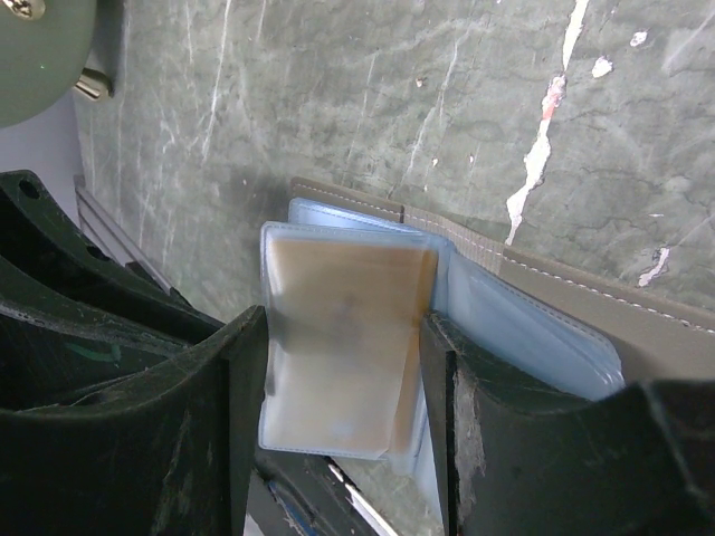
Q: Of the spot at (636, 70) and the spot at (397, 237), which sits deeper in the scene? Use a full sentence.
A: As for the spot at (636, 70) and the spot at (397, 237), the farther away is the spot at (397, 237).
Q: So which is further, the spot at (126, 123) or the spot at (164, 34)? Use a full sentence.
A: Given the spot at (126, 123) and the spot at (164, 34), the farther one from the lens is the spot at (126, 123).
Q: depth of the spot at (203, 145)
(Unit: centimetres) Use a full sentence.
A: From the viewpoint of this photo, the spot at (203, 145) is 25.7 centimeters away.
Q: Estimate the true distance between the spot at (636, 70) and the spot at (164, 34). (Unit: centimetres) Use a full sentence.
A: The spot at (636, 70) and the spot at (164, 34) sit about 26.6 centimeters from each other.
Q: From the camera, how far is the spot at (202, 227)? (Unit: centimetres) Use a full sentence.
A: The spot at (202, 227) has a depth from the camera of 28.2 centimeters.
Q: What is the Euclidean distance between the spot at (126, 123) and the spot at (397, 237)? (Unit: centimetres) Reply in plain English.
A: Straight-line distance, the spot at (126, 123) to the spot at (397, 237): 30.8 centimeters.
